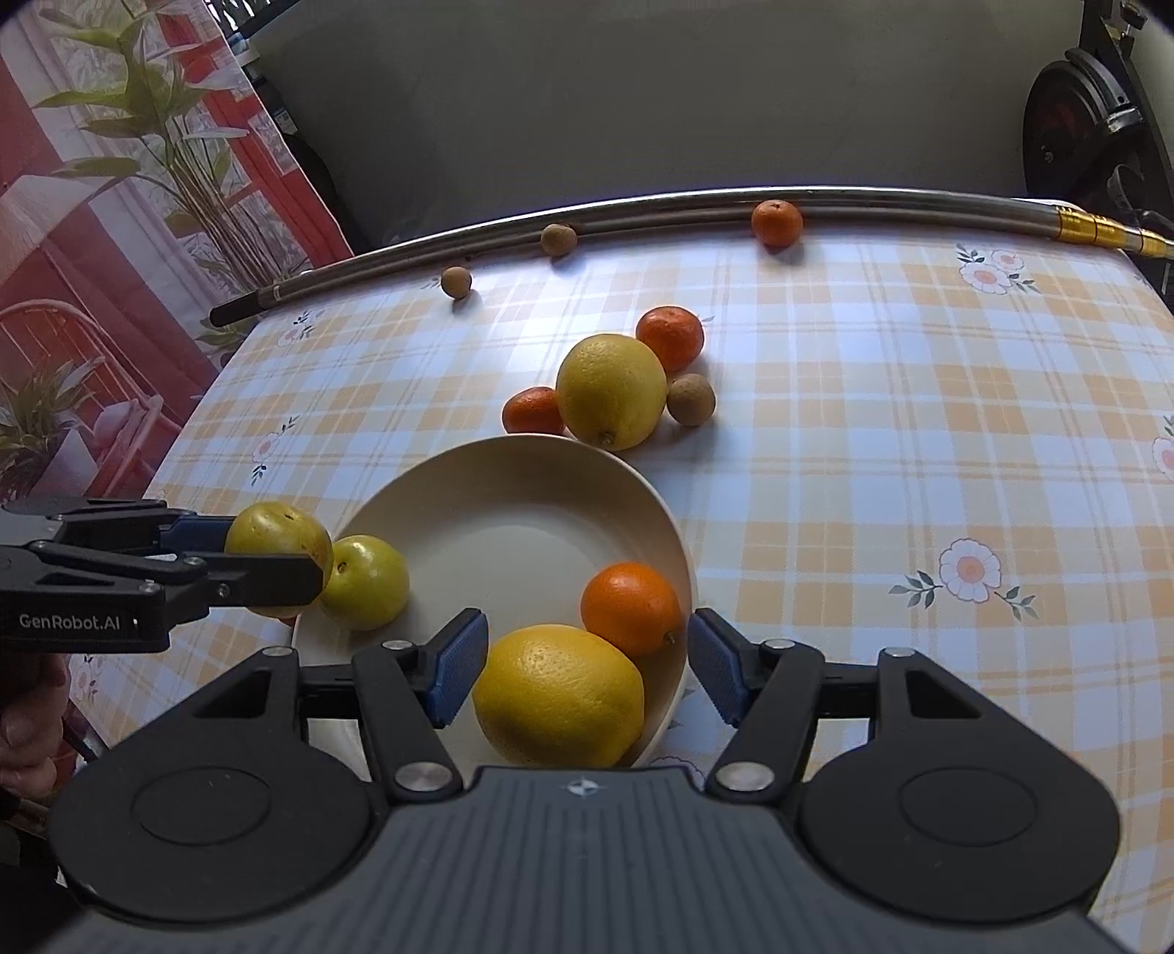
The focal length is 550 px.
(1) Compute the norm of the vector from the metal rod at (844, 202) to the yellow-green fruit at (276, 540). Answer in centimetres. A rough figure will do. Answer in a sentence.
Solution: The distance separating the metal rod at (844, 202) and the yellow-green fruit at (276, 540) is roughly 42 centimetres.
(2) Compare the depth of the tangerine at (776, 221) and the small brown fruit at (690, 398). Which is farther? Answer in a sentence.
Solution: Of the tangerine at (776, 221) and the small brown fruit at (690, 398), the one farther from the camera is the tangerine.
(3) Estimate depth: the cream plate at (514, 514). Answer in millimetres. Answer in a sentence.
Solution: Relative to the camera, the cream plate at (514, 514) sits at a depth of 274 millimetres.
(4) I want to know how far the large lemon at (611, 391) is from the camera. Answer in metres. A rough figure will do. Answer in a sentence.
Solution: Relative to the camera, the large lemon at (611, 391) sits at a depth of 0.25 metres.
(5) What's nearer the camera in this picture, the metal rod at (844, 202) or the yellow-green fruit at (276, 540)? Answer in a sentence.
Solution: Comparing the metal rod at (844, 202) with the yellow-green fruit at (276, 540), the nearer to the camera is the yellow-green fruit.
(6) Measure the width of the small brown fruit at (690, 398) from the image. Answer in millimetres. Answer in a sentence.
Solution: Edge to edge, the small brown fruit at (690, 398) spans 25 millimetres.
